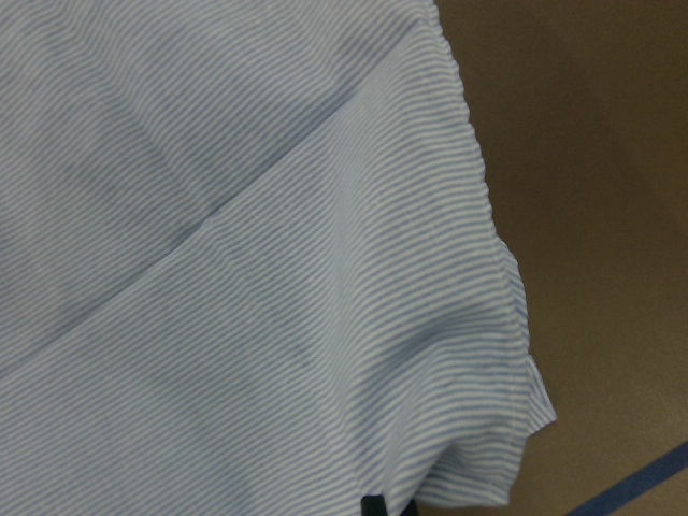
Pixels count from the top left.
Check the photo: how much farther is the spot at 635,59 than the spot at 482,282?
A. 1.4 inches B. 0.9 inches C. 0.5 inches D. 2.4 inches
A. 1.4 inches
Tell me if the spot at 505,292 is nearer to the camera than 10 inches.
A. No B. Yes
B. Yes
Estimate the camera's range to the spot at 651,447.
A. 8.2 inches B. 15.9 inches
A. 8.2 inches
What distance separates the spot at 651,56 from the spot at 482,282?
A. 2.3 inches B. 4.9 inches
B. 4.9 inches
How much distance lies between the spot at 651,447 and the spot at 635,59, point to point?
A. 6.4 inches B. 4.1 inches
A. 6.4 inches
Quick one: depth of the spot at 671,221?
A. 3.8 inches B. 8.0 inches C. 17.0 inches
B. 8.0 inches
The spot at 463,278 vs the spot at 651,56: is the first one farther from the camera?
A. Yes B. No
B. No
